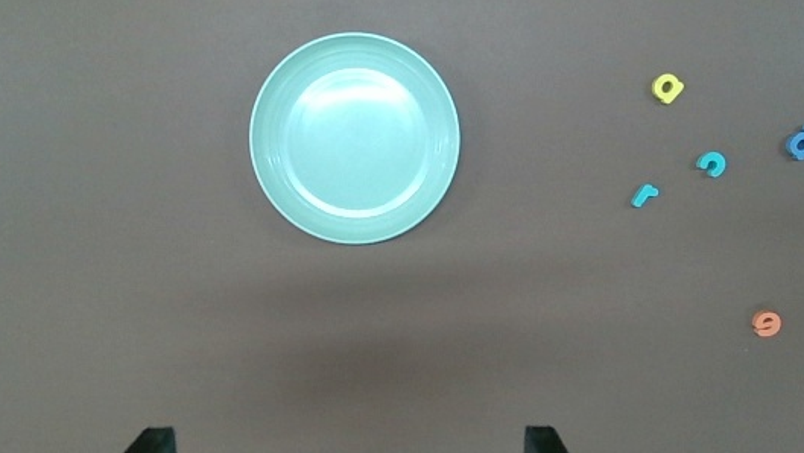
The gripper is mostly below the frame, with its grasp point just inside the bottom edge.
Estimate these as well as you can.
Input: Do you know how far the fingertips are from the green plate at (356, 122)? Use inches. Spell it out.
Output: Seventeen inches.
